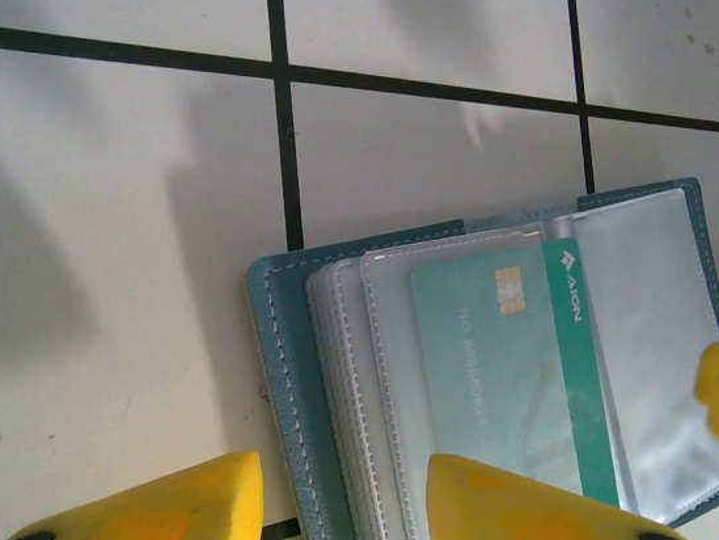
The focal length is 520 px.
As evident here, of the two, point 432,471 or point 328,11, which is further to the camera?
point 328,11

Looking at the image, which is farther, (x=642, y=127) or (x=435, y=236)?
(x=642, y=127)

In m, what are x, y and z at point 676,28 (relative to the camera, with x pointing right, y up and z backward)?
(0.114, 0.087, -0.194)

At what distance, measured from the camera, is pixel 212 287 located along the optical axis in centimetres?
10.5

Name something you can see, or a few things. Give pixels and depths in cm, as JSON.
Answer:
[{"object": "teal card", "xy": [495, 367], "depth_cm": 12.5}, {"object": "card holder", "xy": [275, 367], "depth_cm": 10.1}]

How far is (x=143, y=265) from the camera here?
9.9 centimetres

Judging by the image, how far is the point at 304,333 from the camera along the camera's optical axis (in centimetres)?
10.8

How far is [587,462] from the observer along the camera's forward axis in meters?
0.135

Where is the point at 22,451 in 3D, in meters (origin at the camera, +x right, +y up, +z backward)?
(-0.059, -0.032, -0.086)

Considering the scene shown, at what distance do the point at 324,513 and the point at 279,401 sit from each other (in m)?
0.027

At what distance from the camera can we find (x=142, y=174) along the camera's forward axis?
0.100m

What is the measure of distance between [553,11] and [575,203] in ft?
0.194

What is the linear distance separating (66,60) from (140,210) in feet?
0.100

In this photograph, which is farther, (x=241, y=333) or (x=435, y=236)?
(x=435, y=236)

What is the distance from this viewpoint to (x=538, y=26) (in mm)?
159

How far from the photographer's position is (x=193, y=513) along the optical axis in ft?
0.224

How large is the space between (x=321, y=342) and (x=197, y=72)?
0.062m

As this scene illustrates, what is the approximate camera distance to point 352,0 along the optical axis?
12.8 centimetres
